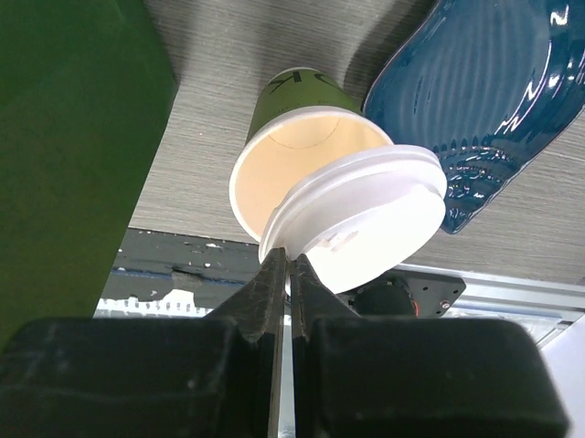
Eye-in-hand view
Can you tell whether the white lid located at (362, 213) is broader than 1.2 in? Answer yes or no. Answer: yes
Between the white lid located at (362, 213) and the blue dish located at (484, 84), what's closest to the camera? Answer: white lid
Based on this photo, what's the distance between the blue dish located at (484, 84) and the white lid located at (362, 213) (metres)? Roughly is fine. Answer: 0.19
